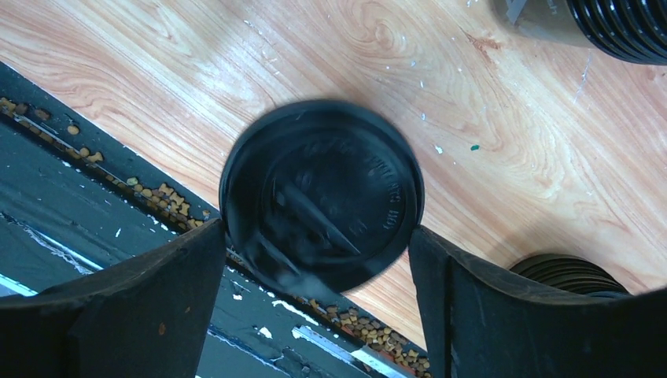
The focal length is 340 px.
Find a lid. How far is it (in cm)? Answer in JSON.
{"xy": [322, 184], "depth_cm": 13.5}
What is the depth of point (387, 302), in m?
0.28
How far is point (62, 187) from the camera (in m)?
0.24
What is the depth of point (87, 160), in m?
0.26
